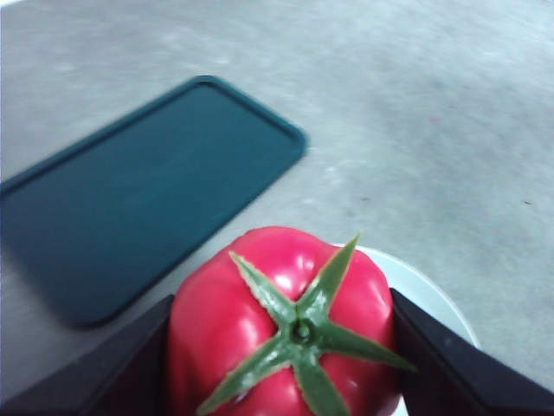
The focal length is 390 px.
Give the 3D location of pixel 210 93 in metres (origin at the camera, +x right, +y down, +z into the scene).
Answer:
(-0.083, -0.131, 0.448)

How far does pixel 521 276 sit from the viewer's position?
1.125 ft

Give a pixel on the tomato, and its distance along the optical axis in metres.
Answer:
(286, 321), 0.106 metres

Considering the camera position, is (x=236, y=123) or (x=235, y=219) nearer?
(x=235, y=219)

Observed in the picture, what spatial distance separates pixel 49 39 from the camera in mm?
479

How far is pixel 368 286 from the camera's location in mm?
117

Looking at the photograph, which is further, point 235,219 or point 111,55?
point 111,55

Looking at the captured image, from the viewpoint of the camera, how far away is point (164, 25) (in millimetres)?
525

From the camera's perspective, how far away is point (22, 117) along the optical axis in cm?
39.6

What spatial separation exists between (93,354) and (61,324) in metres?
0.23

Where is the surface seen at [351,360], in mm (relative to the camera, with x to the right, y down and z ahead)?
(18, 41, 107)

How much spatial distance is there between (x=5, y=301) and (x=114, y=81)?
0.27 meters

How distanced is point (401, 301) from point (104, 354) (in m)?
0.08

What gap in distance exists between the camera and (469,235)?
364 millimetres

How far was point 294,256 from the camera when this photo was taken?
12.2cm

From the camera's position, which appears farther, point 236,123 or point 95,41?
point 95,41

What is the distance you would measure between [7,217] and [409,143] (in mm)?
389

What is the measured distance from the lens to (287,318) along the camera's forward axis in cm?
10.6
